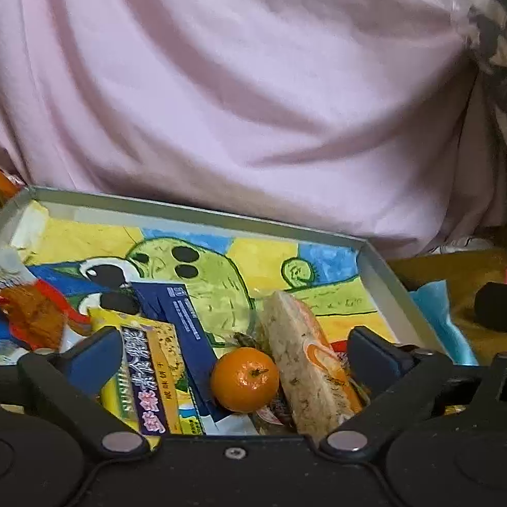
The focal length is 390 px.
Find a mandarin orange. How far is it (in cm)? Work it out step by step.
Location: (244, 380)
Endpoints: (213, 396), (276, 365)
Size in the image = sqrt((276 - 213)^2 + (396 - 365)^2) = 70 px
Physical size: about 3.8 cm
Depth = focal length * physical size / size in the image = 390 * 3.8 / 70 = 21.2 cm
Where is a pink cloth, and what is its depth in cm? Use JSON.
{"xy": [180, 38], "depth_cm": 34.8}
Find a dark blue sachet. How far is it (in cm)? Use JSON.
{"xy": [187, 325], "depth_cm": 26.1}
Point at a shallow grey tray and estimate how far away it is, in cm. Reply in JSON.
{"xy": [180, 209], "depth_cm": 36.1}
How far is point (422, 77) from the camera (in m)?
0.416
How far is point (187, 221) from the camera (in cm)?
36.8
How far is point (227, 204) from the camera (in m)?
0.371
